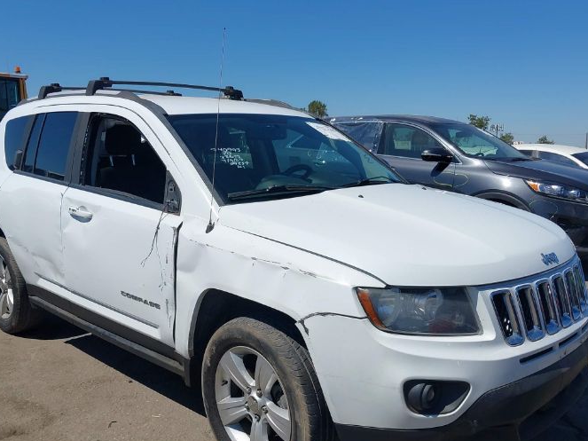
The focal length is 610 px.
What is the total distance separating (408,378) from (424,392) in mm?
90

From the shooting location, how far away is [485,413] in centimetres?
237

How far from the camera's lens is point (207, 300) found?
3.00 m

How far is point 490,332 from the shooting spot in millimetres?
2436

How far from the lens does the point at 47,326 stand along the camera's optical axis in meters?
5.12

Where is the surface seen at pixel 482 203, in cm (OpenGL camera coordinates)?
(110, 10, -358)

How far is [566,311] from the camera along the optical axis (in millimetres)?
2891

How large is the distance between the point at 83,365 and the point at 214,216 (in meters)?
2.08

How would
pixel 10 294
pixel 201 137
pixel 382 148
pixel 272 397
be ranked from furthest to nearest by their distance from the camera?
pixel 382 148, pixel 10 294, pixel 201 137, pixel 272 397

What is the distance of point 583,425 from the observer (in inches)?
139

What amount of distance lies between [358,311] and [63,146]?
2.70 metres

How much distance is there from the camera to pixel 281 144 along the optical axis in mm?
3928

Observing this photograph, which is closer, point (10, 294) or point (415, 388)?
point (415, 388)

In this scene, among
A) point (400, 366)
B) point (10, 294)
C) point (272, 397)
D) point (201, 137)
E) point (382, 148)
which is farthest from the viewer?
point (382, 148)

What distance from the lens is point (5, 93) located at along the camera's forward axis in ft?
57.5

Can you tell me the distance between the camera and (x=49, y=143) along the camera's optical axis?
171 inches

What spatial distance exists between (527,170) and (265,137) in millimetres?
4432

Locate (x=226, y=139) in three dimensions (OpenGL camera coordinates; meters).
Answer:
(-0.39, 0.47, -3.55)

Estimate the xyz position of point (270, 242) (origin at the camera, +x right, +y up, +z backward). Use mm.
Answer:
(-107, -99, -2707)

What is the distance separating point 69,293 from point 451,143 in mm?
5351

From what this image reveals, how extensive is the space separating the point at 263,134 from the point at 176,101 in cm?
60

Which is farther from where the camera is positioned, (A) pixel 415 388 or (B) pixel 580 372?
(B) pixel 580 372

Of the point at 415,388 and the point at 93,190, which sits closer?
the point at 415,388
